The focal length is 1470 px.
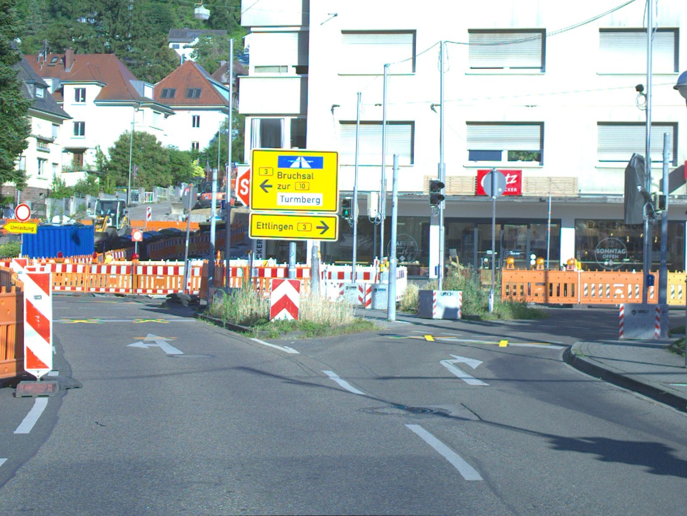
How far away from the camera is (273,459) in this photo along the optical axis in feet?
35.2

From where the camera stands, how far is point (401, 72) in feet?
159

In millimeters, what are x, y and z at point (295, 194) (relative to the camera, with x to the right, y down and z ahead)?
(-929, -1220, 28231)

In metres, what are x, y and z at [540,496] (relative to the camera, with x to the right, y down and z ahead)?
(1.24, 1.49, 9.32)

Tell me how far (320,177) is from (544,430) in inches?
626

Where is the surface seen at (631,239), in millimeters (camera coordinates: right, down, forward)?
(9210, -578, 47183)

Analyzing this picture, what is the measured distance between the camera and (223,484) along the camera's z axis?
31.5 feet

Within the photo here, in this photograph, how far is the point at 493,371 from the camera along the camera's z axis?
63.4 feet

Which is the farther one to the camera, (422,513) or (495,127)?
(495,127)

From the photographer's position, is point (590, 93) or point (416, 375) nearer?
point (416, 375)

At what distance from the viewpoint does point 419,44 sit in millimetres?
48628

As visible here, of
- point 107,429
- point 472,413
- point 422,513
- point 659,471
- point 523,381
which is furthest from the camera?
point 523,381

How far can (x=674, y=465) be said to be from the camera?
35.1 feet

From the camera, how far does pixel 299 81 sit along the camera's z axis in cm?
4974

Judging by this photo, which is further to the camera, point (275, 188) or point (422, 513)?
point (275, 188)

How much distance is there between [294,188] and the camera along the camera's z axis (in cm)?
2824

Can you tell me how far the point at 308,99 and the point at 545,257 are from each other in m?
9.55

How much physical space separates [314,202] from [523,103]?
68.5 ft

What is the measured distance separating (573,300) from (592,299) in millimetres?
535

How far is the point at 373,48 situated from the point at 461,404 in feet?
115

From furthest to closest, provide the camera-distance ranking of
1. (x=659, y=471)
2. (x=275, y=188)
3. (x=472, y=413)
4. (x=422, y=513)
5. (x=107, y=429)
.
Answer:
(x=275, y=188) → (x=472, y=413) → (x=107, y=429) → (x=659, y=471) → (x=422, y=513)

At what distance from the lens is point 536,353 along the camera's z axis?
74.5ft

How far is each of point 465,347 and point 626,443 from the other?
1146 cm
